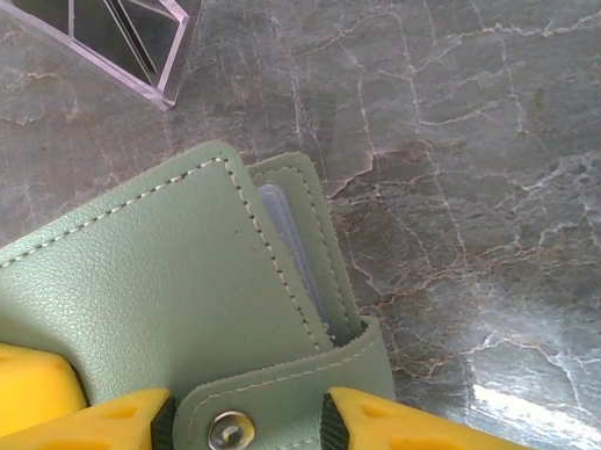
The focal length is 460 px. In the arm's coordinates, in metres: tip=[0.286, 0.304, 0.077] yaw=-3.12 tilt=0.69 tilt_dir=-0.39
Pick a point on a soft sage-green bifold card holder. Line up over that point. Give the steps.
Soft sage-green bifold card holder: pixel (195, 282)
Going straight down, the gripper lands at: (250, 408)
Error right in the picture ≈ -0.004 m
Error up in the picture ≈ 0.029 m
Picture right, in the arm's axes = (cos(yaw), sin(yaw)) = (cos(-3.12), sin(-3.12)) = (-1.000, -0.022)
Picture up, in the arm's axes = (-sin(yaw), cos(yaw)) = (0.022, -1.000)
Move = error right × picture right + error up × picture up = -0.004 × (-1.000, -0.022) + 0.029 × (0.022, -1.000) = (0.005, -0.029) m
New position = tip + move = (0.286, 0.304) + (0.005, -0.029) = (0.291, 0.275) m
Length of the move = √(0.005² + (-0.029)²) = 0.029 m
Lined up before the move (within 0.02 m)? 0.029 ≥ 0.02, so no
